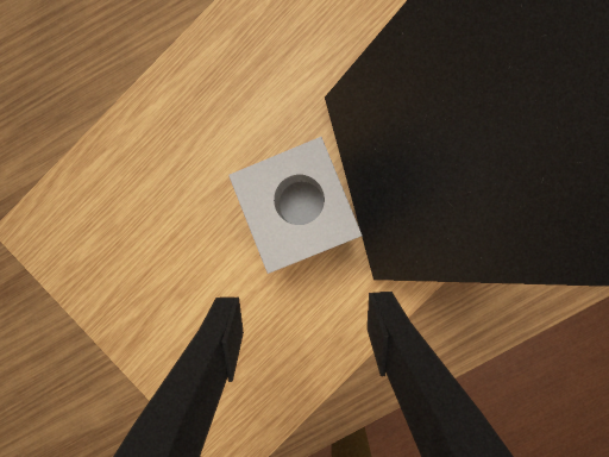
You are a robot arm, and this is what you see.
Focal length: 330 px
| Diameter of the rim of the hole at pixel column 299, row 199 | 1.3 inches |
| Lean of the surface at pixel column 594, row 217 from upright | 25 deg |
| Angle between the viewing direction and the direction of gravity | 3 deg |
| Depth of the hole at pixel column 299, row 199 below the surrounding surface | 1.2 inches |
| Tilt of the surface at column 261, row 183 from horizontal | 0 deg |
